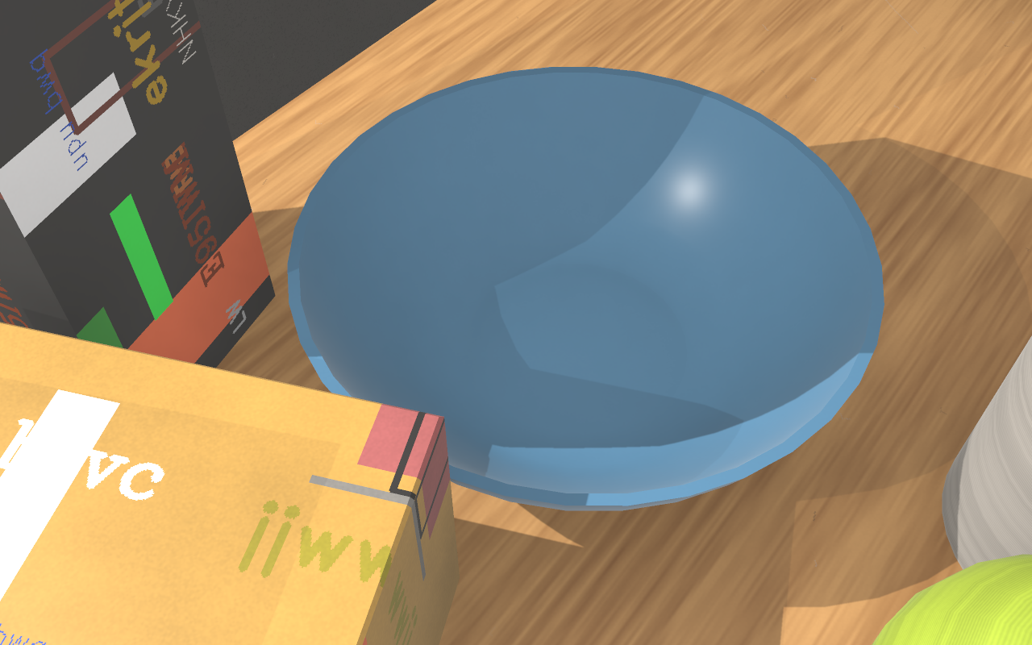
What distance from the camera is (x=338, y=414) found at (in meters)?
0.202

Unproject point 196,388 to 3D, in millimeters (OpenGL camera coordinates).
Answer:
(-64, -13, -206)

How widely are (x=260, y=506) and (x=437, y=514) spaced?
0.134 feet

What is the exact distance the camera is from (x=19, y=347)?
213 mm

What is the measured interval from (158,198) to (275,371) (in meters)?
0.070

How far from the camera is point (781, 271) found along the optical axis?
11.66 inches

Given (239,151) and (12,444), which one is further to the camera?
(239,151)

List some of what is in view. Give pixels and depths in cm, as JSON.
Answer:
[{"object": "bowl", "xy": [589, 284], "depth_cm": 31.7}]

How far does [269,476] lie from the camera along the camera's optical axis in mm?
193

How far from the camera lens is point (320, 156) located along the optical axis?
0.361m

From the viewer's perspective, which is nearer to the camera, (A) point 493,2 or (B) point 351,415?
(B) point 351,415

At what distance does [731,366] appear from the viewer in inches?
11.51

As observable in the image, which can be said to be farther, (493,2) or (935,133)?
(493,2)

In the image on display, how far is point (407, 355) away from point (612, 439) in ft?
0.205

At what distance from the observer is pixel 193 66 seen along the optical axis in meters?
0.245

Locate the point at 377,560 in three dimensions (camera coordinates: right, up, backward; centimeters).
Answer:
(-2.5, -4.2, -18.2)

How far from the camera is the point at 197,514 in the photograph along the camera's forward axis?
0.617 feet

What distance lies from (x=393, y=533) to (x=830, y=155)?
0.791ft
